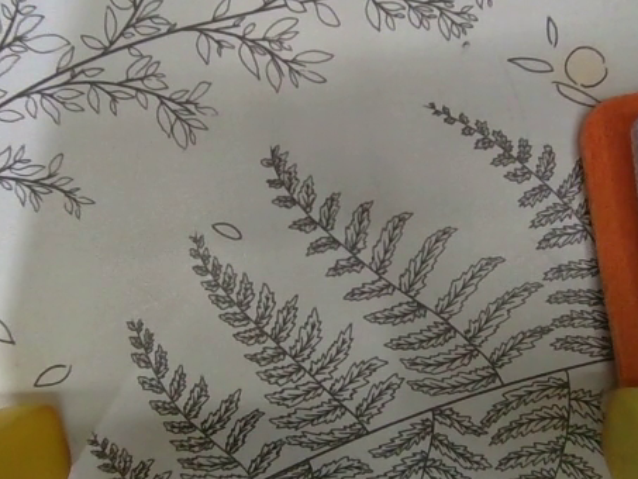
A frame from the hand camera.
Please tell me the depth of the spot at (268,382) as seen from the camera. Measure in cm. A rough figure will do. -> 10 centimetres from the camera.
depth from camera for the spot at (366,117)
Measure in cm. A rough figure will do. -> It's 9 centimetres away.
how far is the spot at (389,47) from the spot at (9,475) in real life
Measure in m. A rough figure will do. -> My estimate is 0.09 metres.
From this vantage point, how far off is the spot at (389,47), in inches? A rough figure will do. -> Around 4 inches.
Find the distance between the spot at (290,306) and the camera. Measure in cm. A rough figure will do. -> About 9 centimetres from the camera.
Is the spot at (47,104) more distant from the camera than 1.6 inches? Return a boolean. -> true
